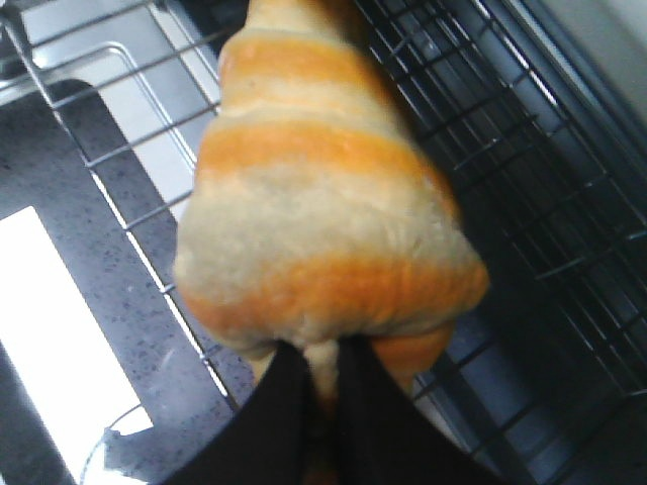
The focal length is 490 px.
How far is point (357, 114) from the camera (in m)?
0.125
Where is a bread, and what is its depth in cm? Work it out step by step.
Location: (324, 202)
Opposite edges: (175, 277), (420, 148)
Size in the image = √((420 − 175)² + (277 − 148)²) = 277 px
True size ≈ 7.0 cm
Distance from the camera = focal length × true size / size in the image = 490 × 7.0 / 277 = 12.4 cm
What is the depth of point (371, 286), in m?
0.105
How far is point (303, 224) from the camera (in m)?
0.111
